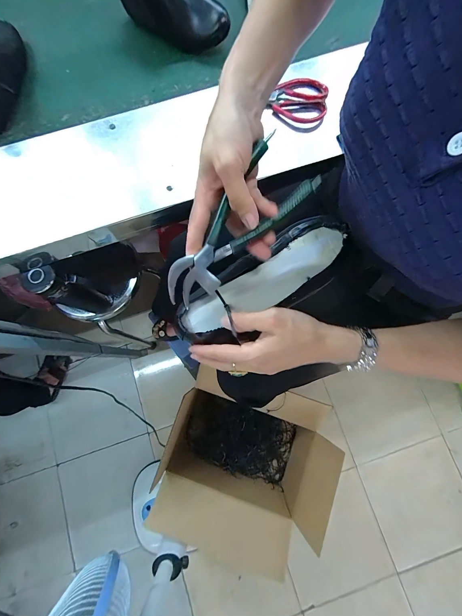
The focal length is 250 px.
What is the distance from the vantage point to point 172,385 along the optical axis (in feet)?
4.029

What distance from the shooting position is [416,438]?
1.128 metres

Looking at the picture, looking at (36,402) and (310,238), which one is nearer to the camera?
(310,238)

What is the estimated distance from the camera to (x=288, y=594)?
1.042 meters

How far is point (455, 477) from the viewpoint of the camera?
1123 millimetres

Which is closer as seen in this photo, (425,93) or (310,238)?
(425,93)

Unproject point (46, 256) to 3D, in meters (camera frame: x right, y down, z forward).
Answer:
(-0.371, -0.104, 0.519)

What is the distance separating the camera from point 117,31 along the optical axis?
654mm

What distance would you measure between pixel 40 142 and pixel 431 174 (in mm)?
644

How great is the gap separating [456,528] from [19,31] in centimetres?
215.7

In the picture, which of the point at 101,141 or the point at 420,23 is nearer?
the point at 420,23

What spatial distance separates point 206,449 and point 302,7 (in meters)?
1.192

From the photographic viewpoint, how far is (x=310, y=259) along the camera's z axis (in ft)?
1.020

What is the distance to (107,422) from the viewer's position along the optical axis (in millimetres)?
1208

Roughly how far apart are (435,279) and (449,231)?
0.039 meters

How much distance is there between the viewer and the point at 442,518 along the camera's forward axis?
43.03 inches

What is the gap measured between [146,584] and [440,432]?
4.344ft

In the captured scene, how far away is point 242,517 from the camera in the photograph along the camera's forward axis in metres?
1.005

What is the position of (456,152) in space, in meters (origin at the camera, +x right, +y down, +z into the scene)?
(0.144, -0.099, 0.160)

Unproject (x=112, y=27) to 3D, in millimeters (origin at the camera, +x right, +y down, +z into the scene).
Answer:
(-302, -716, 648)

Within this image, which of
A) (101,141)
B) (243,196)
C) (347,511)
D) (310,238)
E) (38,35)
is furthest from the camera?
(347,511)

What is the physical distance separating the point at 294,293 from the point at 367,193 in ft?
0.393

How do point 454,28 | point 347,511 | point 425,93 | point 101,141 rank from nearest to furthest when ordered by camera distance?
point 454,28
point 425,93
point 101,141
point 347,511
